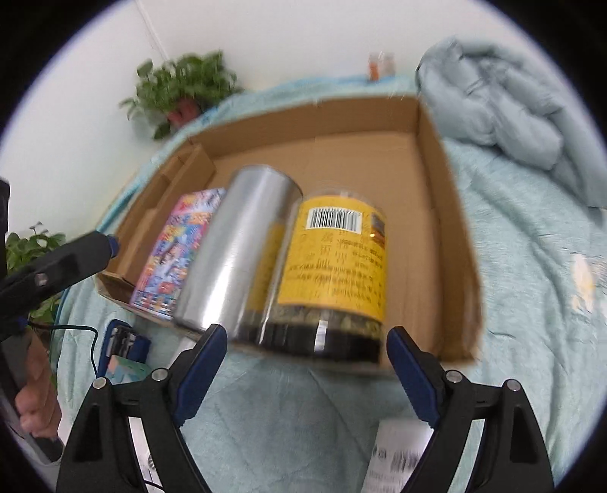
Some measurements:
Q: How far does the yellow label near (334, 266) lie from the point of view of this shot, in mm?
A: around 122 millimeters
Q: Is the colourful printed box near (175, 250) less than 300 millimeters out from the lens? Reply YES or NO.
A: YES
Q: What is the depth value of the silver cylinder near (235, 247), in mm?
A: around 159 millimeters
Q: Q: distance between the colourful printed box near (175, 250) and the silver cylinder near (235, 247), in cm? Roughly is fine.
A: around 13 centimeters
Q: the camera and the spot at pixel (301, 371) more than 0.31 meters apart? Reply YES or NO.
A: NO
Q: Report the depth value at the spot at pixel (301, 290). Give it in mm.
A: around 120 millimeters
